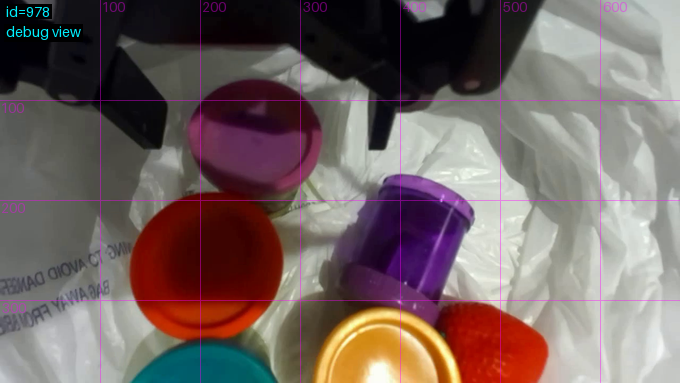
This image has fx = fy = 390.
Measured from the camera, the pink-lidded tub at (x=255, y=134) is 16.0 centimeters away.
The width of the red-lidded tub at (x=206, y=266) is 5.3 centimeters.
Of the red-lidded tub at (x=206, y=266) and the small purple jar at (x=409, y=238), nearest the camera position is the red-lidded tub.
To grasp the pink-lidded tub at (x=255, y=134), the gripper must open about 5.3 centimeters.
